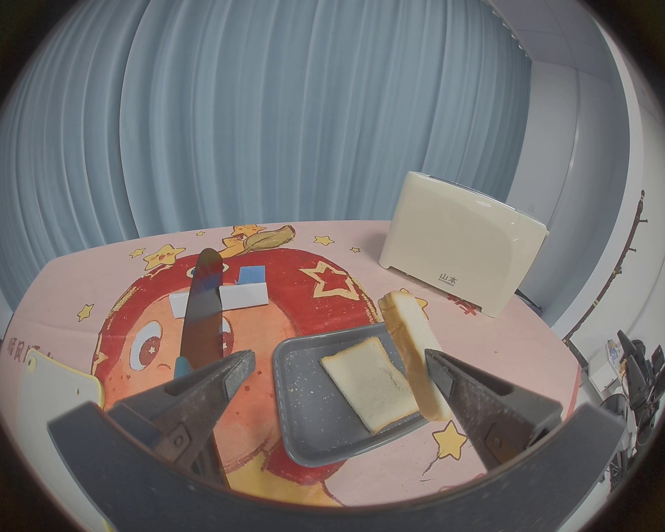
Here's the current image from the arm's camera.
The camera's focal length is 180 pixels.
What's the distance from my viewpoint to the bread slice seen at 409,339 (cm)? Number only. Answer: 8.8
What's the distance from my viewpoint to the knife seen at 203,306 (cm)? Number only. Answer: 13.2
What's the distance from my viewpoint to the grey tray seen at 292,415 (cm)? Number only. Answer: 10.9
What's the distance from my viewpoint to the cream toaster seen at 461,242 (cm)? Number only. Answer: 21.4
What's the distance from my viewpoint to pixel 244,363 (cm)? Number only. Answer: 8.6
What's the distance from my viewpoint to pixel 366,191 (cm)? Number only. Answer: 99.2
